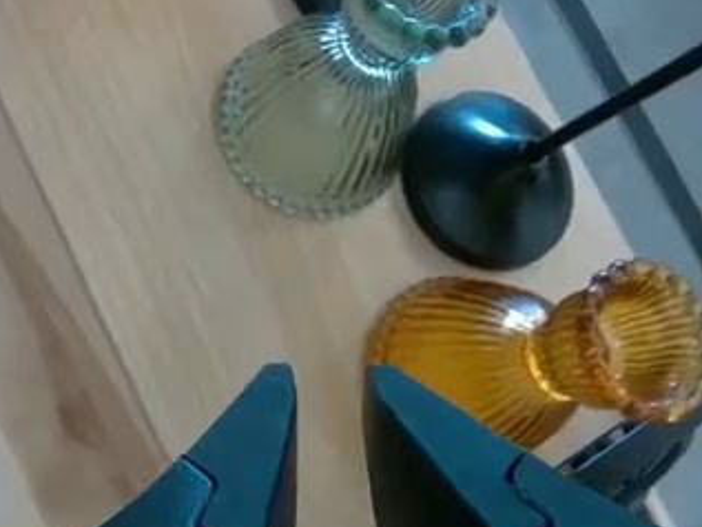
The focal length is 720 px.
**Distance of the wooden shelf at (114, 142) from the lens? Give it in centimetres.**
roughly 22.9 centimetres

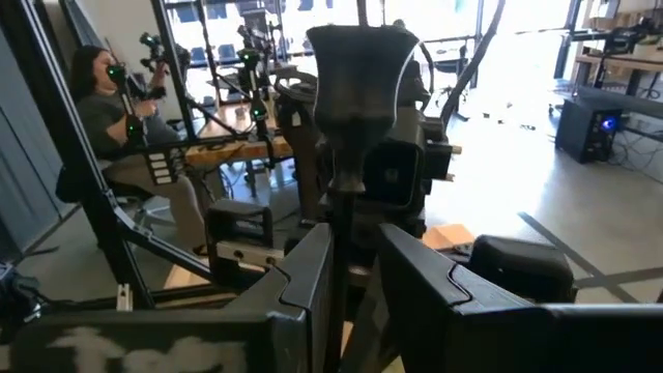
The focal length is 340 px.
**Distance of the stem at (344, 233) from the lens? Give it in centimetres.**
roughly 10.9 centimetres

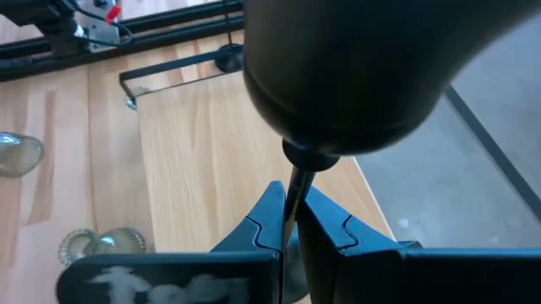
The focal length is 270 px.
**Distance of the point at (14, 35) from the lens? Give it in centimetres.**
roughly 52.1 centimetres

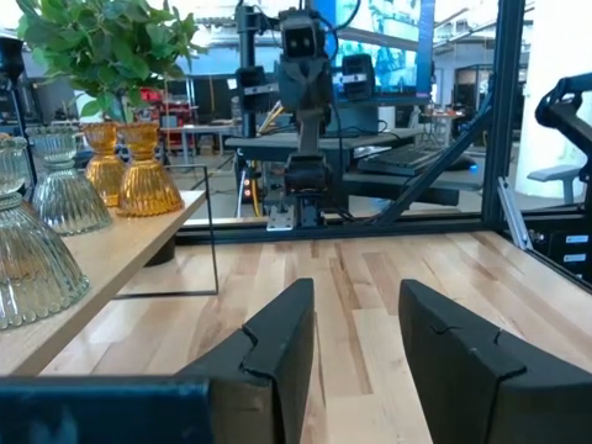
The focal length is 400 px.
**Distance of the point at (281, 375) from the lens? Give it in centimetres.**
roughly 6.4 centimetres

